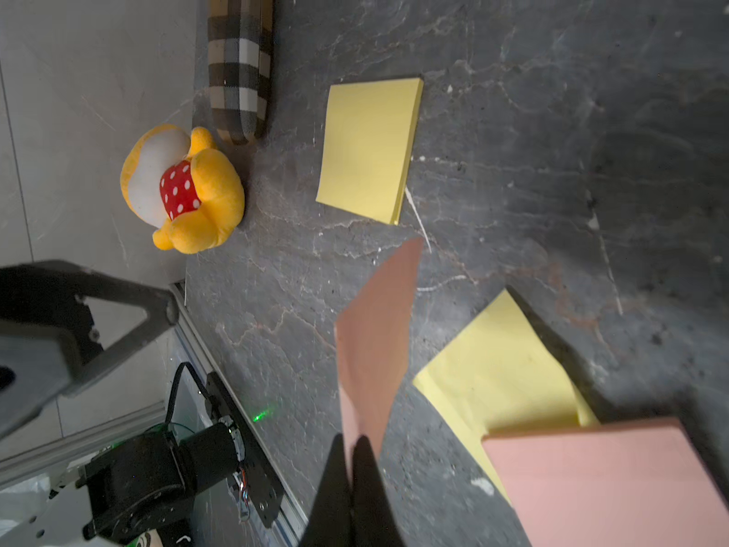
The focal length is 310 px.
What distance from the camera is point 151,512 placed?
0.30 meters

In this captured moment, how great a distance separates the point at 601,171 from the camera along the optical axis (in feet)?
0.42

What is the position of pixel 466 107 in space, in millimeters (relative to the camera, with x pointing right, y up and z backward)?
(53, 81, -161)

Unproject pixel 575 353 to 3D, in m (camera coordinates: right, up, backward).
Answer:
(0.094, -0.034, -0.140)

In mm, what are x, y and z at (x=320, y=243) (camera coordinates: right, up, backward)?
(-37, 23, -255)

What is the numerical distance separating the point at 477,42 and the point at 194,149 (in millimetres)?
297

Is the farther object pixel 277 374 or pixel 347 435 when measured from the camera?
pixel 277 374

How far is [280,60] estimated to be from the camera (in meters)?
0.27

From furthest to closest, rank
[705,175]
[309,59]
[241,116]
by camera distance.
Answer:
[241,116] > [309,59] > [705,175]

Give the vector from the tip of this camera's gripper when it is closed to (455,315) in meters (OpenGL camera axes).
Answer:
(0.054, 0.028, -0.083)

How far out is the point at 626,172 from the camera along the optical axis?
0.401ft

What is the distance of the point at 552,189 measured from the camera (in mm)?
139

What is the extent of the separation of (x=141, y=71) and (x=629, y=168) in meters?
0.56

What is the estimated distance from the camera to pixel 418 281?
19.2 centimetres

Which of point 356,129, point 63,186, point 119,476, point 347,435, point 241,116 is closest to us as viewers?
point 347,435

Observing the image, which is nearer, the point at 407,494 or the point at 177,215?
the point at 407,494

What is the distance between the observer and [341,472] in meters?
0.08

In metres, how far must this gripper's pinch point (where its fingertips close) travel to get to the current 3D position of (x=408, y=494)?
0.16

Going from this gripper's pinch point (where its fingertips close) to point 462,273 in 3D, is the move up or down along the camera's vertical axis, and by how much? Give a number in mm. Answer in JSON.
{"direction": "up", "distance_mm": 51}

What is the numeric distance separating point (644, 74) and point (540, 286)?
3.26 inches

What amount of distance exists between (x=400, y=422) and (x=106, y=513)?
1.002 feet

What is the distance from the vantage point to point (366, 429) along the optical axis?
9.6cm

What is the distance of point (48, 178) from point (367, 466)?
1.863ft

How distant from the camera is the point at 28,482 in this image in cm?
51.0

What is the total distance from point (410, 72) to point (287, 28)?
0.466ft

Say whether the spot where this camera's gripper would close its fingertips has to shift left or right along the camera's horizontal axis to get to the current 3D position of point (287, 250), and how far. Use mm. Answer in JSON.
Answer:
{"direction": "left", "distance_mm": 72}

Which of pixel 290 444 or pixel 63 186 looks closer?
pixel 290 444
